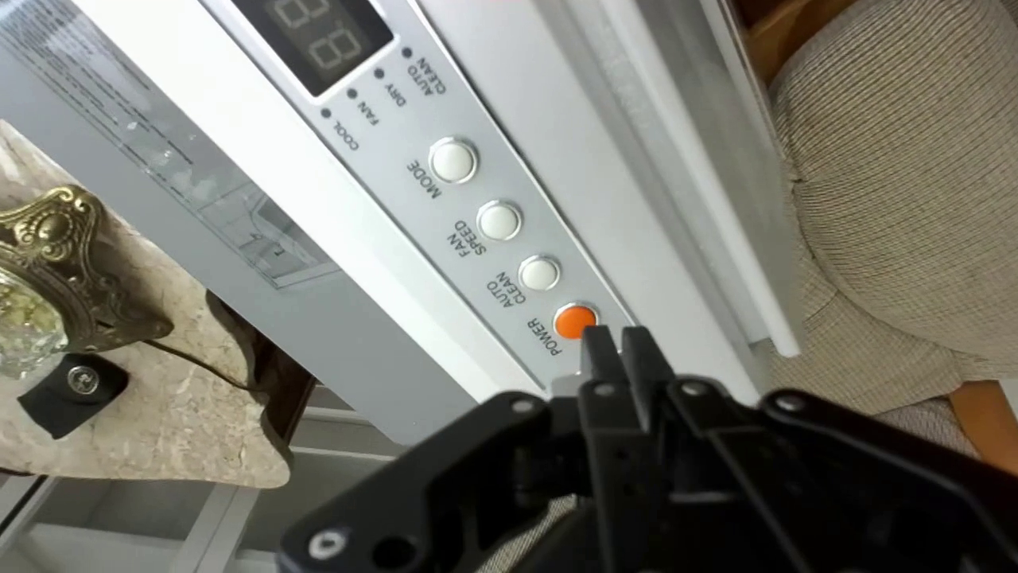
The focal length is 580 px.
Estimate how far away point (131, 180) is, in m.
0.23
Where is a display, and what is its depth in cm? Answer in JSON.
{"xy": [323, 34], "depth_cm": 15.6}
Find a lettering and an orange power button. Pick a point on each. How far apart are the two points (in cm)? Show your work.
Lettering: pixel (418, 172), depth: about 18.1 cm
Orange power button: pixel (567, 319), depth: about 21.7 cm
Gap across the image: about 6.9 cm
Depth gap = 21.7 - 18.1 = 3.6 cm
Straight-line distance = sqrt(gap across the image^2 + depth gap^2) = sqrt(6.9^2 + 3.6^2) = 7.8 cm
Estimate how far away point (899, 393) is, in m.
0.78
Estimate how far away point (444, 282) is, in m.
0.20
